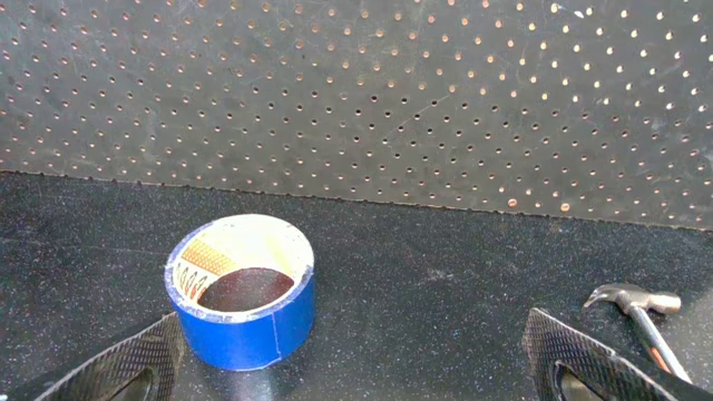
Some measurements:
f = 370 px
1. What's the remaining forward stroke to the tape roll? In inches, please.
2.3in
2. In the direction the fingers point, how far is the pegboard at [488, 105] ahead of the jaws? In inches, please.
9.5in
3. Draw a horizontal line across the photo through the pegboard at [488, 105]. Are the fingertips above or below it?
below
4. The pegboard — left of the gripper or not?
no
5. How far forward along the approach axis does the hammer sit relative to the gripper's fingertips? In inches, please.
4.8in
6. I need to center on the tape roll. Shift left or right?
left
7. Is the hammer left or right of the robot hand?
right
